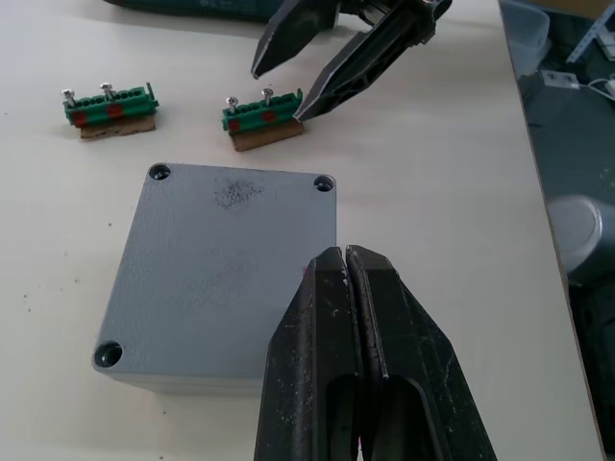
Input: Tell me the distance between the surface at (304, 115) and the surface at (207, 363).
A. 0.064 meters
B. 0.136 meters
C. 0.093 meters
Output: B
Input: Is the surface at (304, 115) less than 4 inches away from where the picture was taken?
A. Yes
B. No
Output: B
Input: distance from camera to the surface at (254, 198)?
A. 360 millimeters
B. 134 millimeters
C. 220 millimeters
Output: B
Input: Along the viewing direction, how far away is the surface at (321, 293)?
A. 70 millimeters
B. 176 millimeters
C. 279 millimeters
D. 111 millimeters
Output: A
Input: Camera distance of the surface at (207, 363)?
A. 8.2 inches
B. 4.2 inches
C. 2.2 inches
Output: B
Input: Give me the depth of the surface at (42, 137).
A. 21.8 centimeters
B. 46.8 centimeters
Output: A
